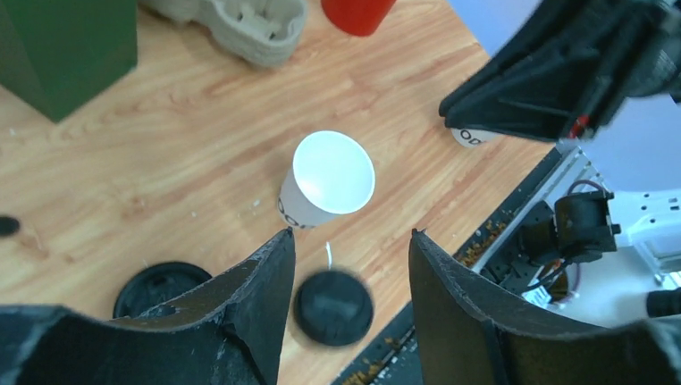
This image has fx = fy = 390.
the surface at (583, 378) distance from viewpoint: 4.2cm.
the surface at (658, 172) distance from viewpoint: 70.7cm.
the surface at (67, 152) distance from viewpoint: 39.6cm.
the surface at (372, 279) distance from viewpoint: 48.5cm.
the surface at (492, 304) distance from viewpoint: 7.9cm.
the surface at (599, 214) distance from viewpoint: 48.6cm.
